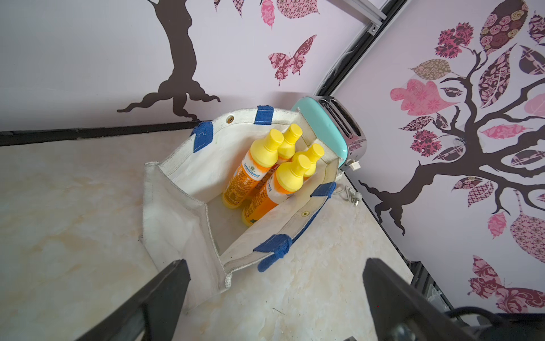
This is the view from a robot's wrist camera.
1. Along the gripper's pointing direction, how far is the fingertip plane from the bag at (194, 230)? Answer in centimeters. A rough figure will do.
10
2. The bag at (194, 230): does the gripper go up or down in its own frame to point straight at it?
down
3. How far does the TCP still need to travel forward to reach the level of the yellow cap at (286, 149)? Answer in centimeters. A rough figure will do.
28
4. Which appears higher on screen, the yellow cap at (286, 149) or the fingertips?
The yellow cap at (286, 149).
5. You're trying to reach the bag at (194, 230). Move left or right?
left
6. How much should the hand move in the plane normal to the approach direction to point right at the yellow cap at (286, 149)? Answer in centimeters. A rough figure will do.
right by 2, down by 6
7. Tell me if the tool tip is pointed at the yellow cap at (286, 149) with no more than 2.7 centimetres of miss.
No.
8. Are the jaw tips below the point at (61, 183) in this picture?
Yes.
